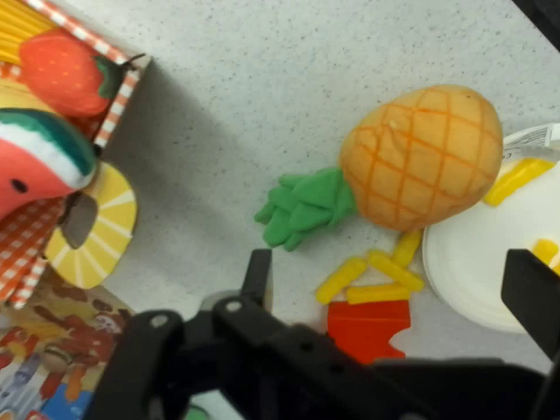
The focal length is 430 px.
viewer distance to the spot at pixel (517, 146) (m):
0.29
camera depth of the spot at pixel (424, 284) (m):
0.35
the spot at pixel (186, 354) depth from viewpoint (m):
0.11
closest between the spot at pixel (390, 162) and the spot at pixel (192, 88):
spot at pixel (390, 162)
the spot at pixel (50, 86) depth estimate (m):
0.25
